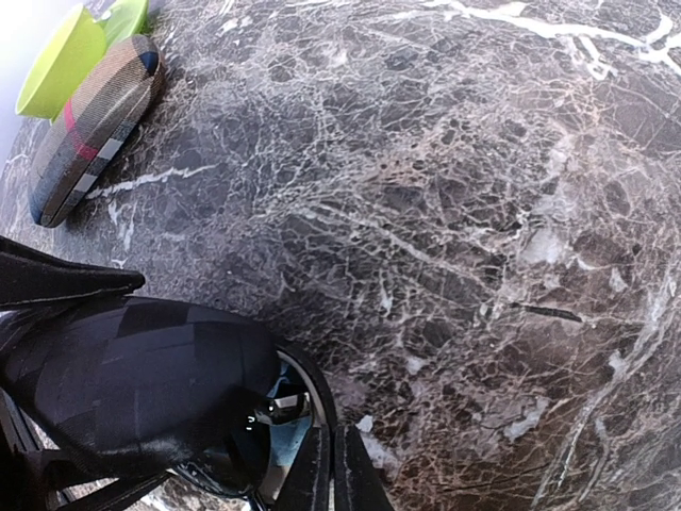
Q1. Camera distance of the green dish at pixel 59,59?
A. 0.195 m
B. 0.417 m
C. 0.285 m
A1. A

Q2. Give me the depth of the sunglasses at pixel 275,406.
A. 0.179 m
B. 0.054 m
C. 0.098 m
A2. C

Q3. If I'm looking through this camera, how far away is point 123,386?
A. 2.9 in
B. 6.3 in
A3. A

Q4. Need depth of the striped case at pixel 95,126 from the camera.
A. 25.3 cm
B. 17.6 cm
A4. B

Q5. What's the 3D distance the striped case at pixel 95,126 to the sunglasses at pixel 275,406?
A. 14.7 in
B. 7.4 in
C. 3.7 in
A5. B

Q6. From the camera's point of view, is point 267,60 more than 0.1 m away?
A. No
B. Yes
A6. B

